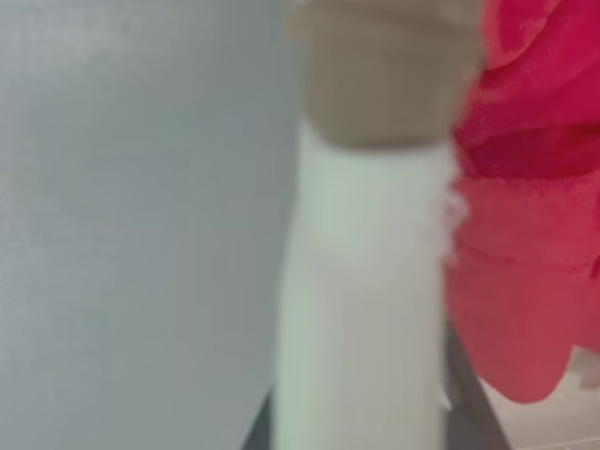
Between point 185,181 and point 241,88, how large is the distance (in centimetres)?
3.0

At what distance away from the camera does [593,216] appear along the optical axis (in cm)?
17.5

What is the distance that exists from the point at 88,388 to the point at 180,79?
9.5cm

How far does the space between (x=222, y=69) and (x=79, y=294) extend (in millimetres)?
75

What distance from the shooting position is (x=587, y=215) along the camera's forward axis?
174mm

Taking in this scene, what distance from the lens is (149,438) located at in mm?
230

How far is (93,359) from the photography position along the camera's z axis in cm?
22.0

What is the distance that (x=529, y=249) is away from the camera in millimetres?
175

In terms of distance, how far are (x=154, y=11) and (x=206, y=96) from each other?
24mm

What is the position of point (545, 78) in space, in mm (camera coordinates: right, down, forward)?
(64, -39, 187)

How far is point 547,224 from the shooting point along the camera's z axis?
17.3 centimetres

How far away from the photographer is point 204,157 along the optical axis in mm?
205

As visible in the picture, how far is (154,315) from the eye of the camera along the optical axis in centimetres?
21.8

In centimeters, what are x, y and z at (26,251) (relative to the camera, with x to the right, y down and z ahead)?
(-7.4, 0.7, 20.9)
